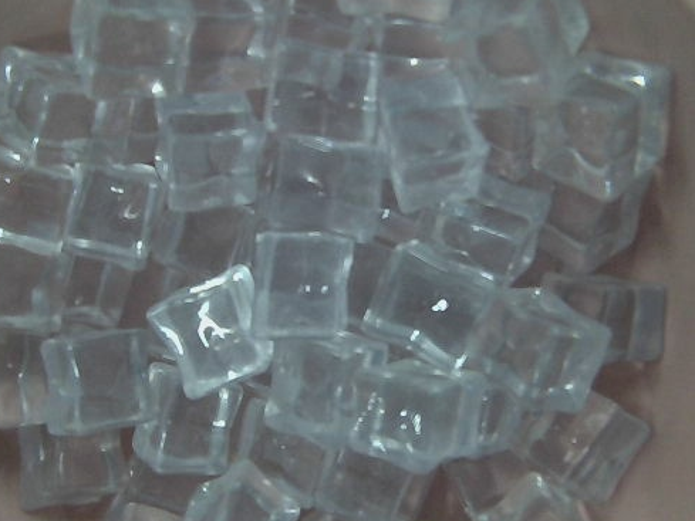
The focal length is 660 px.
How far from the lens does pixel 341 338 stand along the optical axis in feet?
0.513

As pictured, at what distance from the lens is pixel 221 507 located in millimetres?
161

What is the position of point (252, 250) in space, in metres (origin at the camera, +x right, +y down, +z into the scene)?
(-0.024, -0.002, 0.163)

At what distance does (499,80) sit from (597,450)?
0.092 m

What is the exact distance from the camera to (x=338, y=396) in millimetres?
156

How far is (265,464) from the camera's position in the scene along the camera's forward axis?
161 mm

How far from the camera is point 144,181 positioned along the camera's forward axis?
159 mm

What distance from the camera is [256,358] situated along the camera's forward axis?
0.515ft

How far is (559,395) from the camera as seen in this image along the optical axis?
6.25 inches

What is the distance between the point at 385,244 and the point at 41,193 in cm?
8.2

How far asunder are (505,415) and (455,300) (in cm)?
3.0

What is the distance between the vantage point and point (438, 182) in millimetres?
158

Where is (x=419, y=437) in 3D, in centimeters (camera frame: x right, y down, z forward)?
(1.7, 4.1, 15.5)

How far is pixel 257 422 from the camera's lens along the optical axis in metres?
0.162

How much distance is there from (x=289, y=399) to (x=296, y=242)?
1.49 inches

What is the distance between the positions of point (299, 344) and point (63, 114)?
0.077 m

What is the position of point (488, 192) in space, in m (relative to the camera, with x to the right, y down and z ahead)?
(0.034, -0.016, 0.161)

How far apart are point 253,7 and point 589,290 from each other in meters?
0.106
